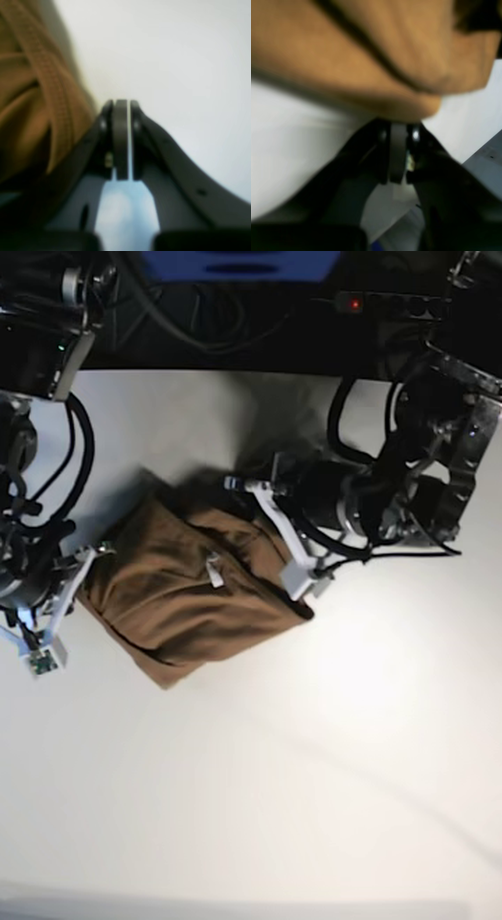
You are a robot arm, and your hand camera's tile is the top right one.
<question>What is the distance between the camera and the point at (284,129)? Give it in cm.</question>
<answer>Approx. 9.8 centimetres</answer>
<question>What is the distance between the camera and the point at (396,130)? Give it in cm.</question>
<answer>Approx. 9.2 centimetres</answer>
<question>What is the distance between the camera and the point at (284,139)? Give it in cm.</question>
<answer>Approx. 10.0 centimetres</answer>
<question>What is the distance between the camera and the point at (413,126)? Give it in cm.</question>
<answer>Approx. 9.4 centimetres</answer>
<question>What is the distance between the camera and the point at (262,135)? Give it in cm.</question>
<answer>Approx. 9.4 centimetres</answer>
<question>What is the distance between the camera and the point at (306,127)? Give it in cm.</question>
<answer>Approx. 10.2 centimetres</answer>
